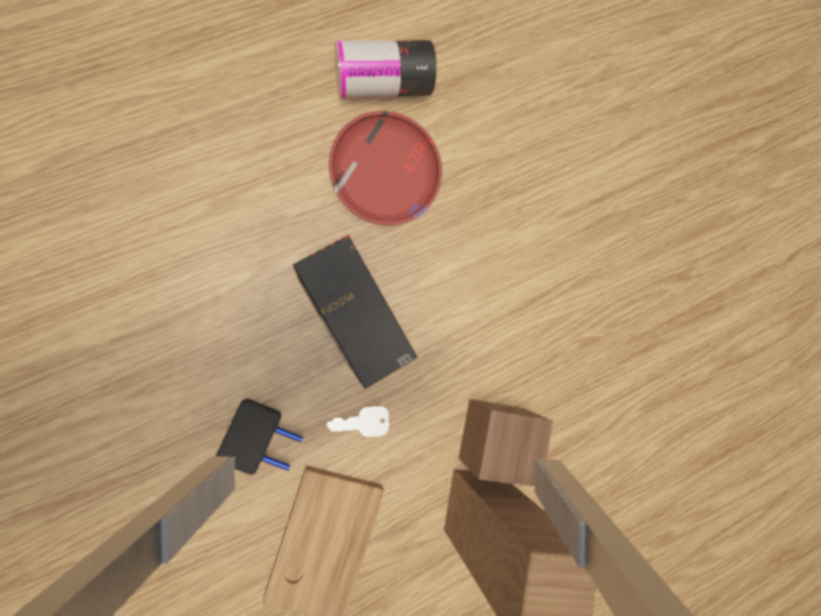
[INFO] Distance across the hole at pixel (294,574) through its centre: 1.1 cm
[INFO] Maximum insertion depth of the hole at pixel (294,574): 0.3 cm
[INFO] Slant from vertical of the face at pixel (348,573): 90 deg
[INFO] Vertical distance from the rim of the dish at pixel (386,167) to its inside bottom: 0.9 cm
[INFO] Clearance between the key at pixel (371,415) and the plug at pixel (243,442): 1.7 cm
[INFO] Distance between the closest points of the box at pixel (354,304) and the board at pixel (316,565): 6.9 cm
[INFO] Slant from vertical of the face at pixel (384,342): 90 deg
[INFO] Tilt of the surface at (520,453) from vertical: 90 deg
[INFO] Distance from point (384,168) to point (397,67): 6.2 cm
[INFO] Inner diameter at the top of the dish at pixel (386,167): 7.0 cm
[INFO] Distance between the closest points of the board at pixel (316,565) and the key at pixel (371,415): 2.6 cm
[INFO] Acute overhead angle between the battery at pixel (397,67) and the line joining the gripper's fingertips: 7 deg
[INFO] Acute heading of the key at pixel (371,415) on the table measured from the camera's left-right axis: 2 deg
